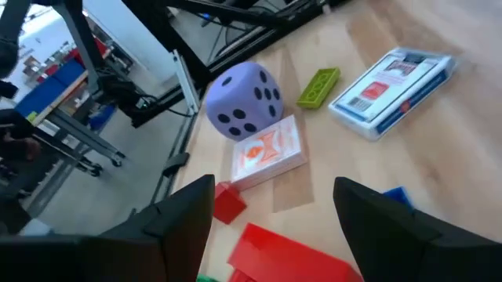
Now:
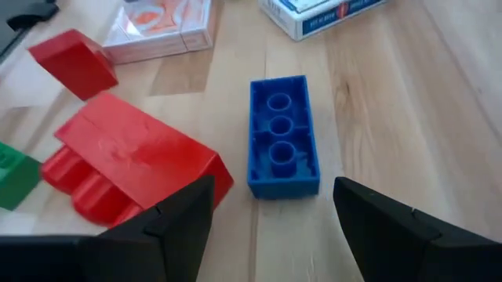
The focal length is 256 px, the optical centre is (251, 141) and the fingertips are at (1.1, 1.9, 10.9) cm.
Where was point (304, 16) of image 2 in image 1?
[375, 124]
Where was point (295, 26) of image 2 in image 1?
[369, 132]
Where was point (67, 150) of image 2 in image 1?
[239, 272]
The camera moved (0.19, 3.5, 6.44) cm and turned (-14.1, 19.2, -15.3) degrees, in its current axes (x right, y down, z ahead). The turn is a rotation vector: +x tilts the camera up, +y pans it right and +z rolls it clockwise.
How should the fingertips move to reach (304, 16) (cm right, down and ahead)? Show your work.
In image 1: (375, 124)
Lens distortion: small
Without the rotation = (375, 124) rotated by (14.1, -19.2, 15.3) degrees = (292, 84)
Shift in y = 84 - 16 = 68 px
Pixels from centre = 84 - 141 = -57 px
Depth = (focal length * move down - pixels from centre * move ahead) / shift = (256 * 3.5 - (-57) * 6.44) / 68 = (896 - (-367.08)) / 68 = 1263.08 / 68 = 18.6 cm
Right of the camera = (x - centre x) * depth / focal length = (304 - 251) * 18.6 / 256 = 3.9 cm
Down from the camera = (y - centre y) * depth / focal length = (16 - 141) * 18.6 / 256 = -9.1 cm
Offset = (right, down, depth) - fingertips = (3.9, -9.1, 18.6) - (1.1, 1.9, 10.9) = (2.8, -11.0, 7.7) cm
Is that point where the fingertips would close? no
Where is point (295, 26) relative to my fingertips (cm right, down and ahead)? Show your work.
In image 1: (369, 132)
Lens distortion: small
Without the rotation = (369, 132) rotated by (14.1, -19.2, 15.3) degrees = (285, 90)
Shift in y = 90 - 26 = 64 px
Pixels from centre = 90 - 141 = -51 px
Depth = (focal length * move down - pixels from centre * move ahead) / shift = (256 * 3.5 - (-51) * 6.44) / 64 = (896 - (-328.44)) / 64 = 1224.44 / 64 = 19.1 cm
Right of the camera = (x - centre x) * depth / focal length = (295 - 251) * 19.1 / 256 = 3.3 cm
Down from the camera = (y - centre y) * depth / focal length = (26 - 141) * 19.1 / 256 = -8.6 cm
Offset = (right, down, depth) - fingertips = (3.3, -8.6, 19.1) - (1.1, 1.9, 10.9) = (2.2, -10.5, 8.2) cm
Is that point where the fingertips would close? no
